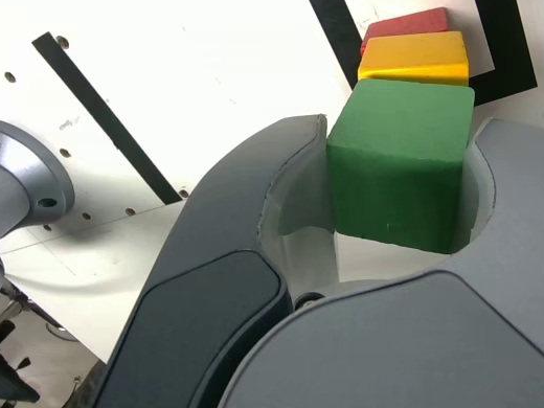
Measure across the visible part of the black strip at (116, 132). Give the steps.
Real size: about 15.0 cm
Opposite edges: (39, 36), (173, 202)
Apparent size = sqrt((173 - 39)^2 + (202 - 36)^2) = 213 px
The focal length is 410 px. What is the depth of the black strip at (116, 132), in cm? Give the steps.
Distance = focal length * real size / apparent size = 410 * 15.0 / 213 = 28.9 cm
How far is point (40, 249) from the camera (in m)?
0.42
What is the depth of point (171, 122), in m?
0.29
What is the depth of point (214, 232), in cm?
8.1
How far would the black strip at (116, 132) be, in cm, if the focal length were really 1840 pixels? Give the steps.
Distance = focal length * real size / apparent size = 1840 * 15.0 / 213 = 129.6 cm
